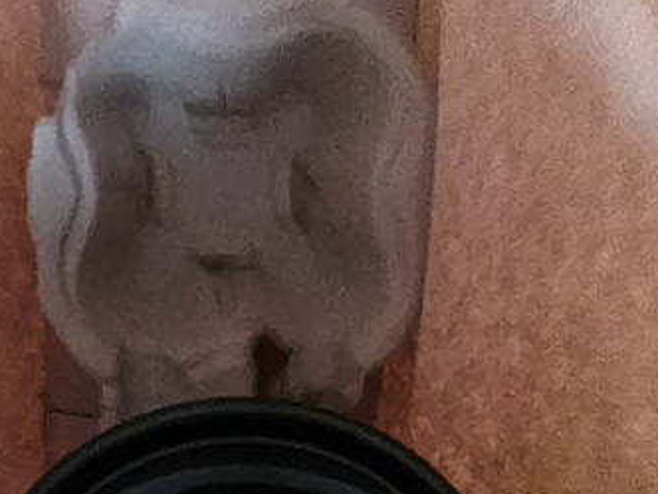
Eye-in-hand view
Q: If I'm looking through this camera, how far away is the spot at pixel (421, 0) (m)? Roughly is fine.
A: The spot at pixel (421, 0) appears at a camera distance of 0.20m.
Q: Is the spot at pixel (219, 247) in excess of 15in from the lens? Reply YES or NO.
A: NO
